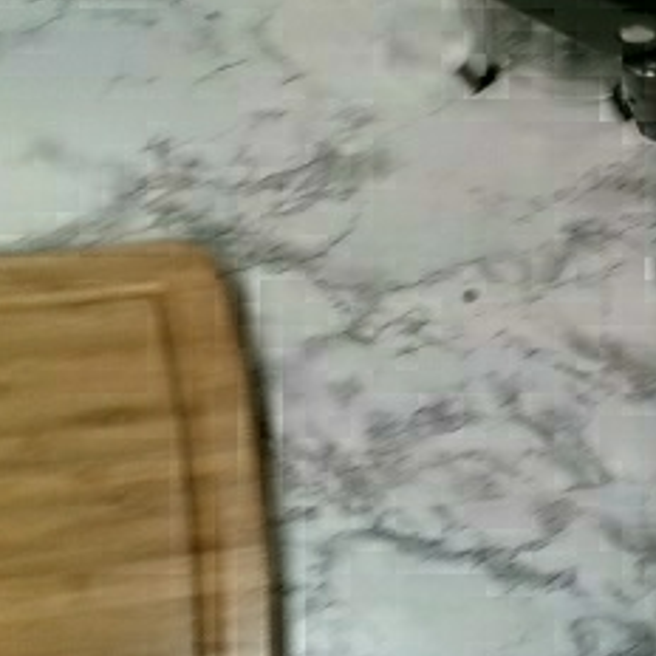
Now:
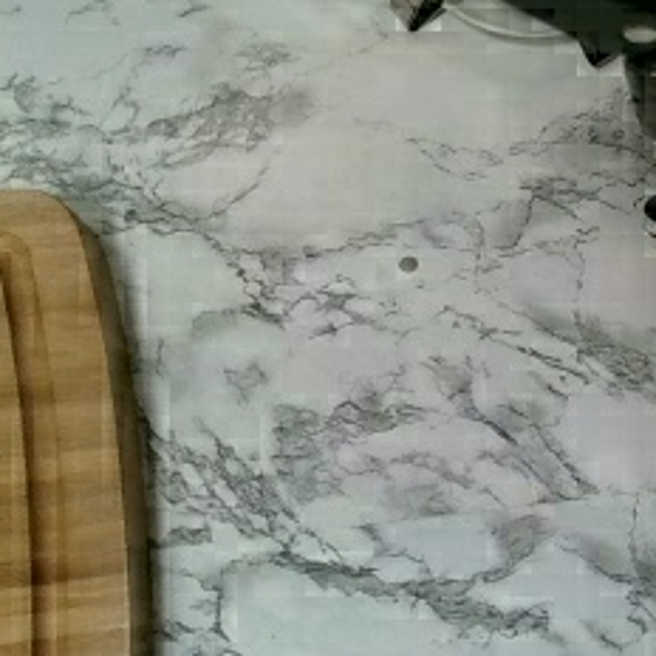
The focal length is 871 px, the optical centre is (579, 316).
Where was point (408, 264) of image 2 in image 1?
[469, 296]
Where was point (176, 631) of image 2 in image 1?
[293, 588]
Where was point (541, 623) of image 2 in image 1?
[570, 582]
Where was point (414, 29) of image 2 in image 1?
[475, 94]
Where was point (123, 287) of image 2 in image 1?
[246, 317]
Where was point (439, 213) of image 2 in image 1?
[493, 253]
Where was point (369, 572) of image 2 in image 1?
[440, 542]
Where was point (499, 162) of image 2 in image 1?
[542, 209]
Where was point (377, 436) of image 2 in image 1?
[445, 436]
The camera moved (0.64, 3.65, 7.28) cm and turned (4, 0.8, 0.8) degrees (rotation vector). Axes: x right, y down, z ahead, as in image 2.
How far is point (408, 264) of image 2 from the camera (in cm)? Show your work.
In image 1: (469, 296)
Lens distortion: small
Corrected for the turn = (469, 296) rotated by (-4, -0.8, -0.8) degrees = (457, 358)
Disparity in y = 358 - 264 = 94 px
Pixels from centre = 358 - 316 = 42 px
Depth = (focal length * move down - pixels from centre * move ahead) / disparity = (871 * 3.65 - 42 * 7.28) / 94 = (3179.15 - 305.76) / 94 = 2873.39 / 94 = 30.6 cm
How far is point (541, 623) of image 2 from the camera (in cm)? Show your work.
In image 1: (570, 582)
Lens distortion: small
Corrected for the turn = (570, 582) rotated by (-4, -0.8, -0.8) degrees = (562, 650)
Disparity in y = 650 - 623 = 27 px
Pixels from centre = 650 - 316 = 334 px
Depth = (focal length * move down - pixels from centre * move ahead) / disparity = (871 * 3.65 - 334 * 7.28) / 27 = (3179.15 - 2431.52) / 27 = 747.63 / 27 = 27.7 cm
